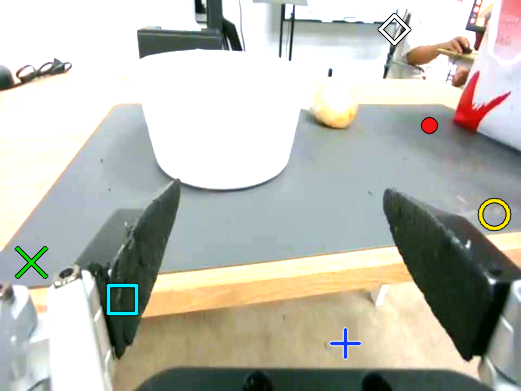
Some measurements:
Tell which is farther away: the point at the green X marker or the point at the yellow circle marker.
the point at the yellow circle marker
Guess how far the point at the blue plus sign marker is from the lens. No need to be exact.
1.11 meters
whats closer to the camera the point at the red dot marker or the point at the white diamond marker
the point at the red dot marker
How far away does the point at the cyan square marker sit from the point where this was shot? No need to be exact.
0.08 meters
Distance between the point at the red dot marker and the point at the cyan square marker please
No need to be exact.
0.64 meters
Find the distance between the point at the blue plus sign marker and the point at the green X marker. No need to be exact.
1.13 meters
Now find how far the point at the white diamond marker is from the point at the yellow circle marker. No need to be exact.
3.40 meters
